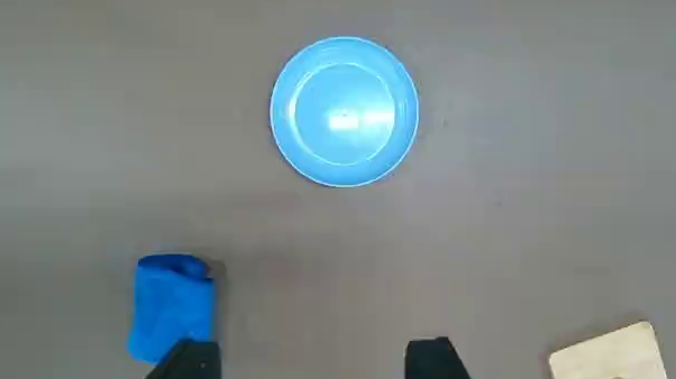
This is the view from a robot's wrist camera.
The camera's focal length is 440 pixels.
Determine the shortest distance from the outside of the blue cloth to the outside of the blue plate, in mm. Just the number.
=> 182
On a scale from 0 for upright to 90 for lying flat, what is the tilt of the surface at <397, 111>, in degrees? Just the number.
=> 70
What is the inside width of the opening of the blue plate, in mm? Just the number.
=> 184
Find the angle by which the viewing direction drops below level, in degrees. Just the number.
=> 85
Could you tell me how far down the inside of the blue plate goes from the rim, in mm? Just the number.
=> 15
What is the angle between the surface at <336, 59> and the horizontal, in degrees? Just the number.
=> 18
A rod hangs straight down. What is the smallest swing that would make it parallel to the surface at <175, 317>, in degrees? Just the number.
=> 81
